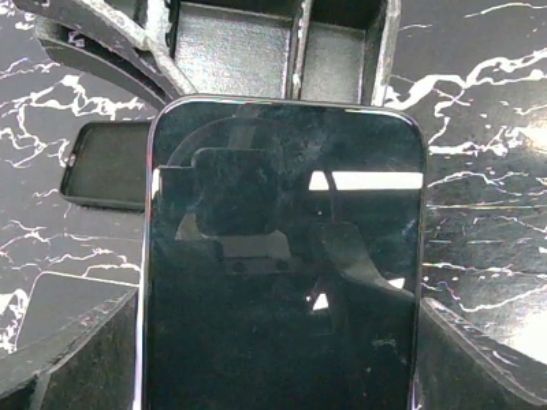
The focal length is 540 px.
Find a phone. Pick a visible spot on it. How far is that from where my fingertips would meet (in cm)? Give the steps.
Where the fingertips would meet: at (282, 312), depth ~ 14.9 cm
Phone: at (279, 319), depth ~ 13.3 cm
Forward = object depth - fingertip depth = 13.3 - 14.9 = -1.6 cm
Right of the fingertips ~ 0.0 cm
Down from the fingertips ~ 0.0 cm
Total distance = sqrt(forward**2 + right**2 + down**2) = sqrt((-1.6)**2 + 0.0**2 + 0.0**2) = 1.6 cm
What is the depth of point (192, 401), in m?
0.131
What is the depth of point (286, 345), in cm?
13.3
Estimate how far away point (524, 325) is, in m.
0.291
